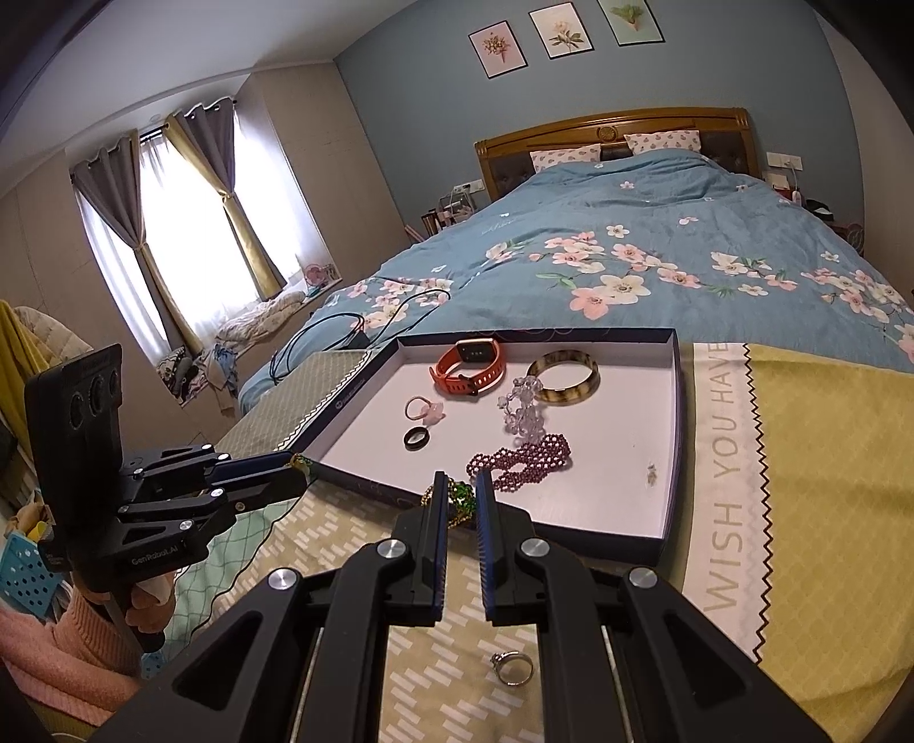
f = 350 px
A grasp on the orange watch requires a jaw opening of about 7.2 cm.
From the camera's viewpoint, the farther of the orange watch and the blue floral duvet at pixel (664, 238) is the blue floral duvet.
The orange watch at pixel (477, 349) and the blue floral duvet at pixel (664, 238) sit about 70.7 cm from each other.
